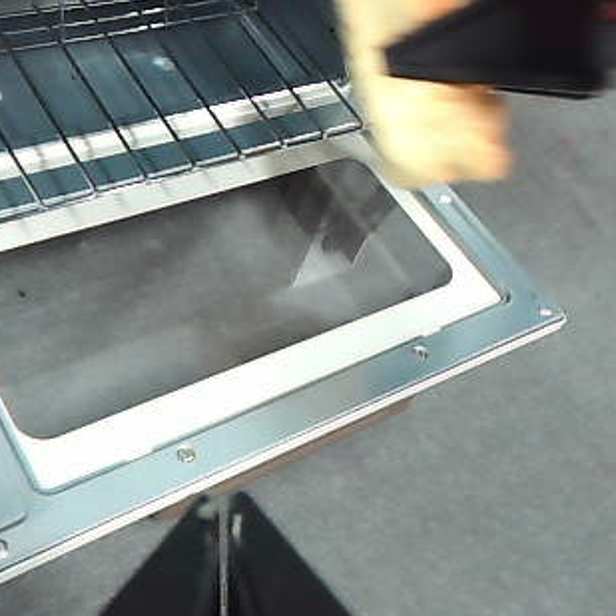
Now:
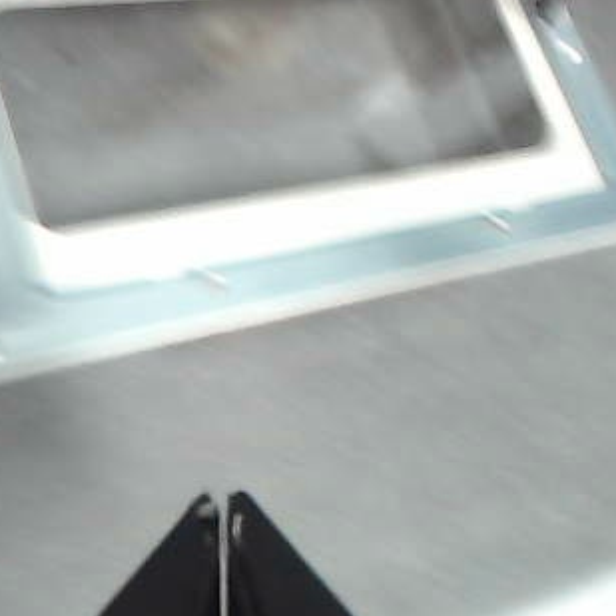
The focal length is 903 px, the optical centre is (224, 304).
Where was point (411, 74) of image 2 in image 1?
[319, 245]
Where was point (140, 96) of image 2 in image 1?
[91, 312]
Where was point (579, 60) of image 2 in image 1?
[452, 203]
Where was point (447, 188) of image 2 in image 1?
[369, 329]
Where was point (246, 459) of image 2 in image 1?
hidden
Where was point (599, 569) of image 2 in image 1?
out of view
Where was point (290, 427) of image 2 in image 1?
hidden
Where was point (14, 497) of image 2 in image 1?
out of view
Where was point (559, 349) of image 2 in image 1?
[511, 449]
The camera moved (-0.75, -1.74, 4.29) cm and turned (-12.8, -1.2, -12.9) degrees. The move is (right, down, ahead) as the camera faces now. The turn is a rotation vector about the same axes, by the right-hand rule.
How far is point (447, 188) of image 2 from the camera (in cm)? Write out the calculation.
In image 1: (369, 329)
Lens distortion: small
Without the rotation = (369, 329) rotated by (12.8, 1.2, 12.9) degrees = (404, 161)
Shift in x = 404 − 447 = -43 px
Pixels from centre = 404 − 224 = 180 px
Depth = (focal length × move right − pixels from centre × move ahead) ÷ shift = (903 × (-0.75) − 180 × 4.29) ÷ (-43) = (-677.25 − 772.2) ÷ (-43) = -1449.45 ÷ (-43) = 33.7 cm
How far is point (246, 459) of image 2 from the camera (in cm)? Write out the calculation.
In image 1: hidden, so can't triangulate
Depth by eye ≈ 32.3 cm
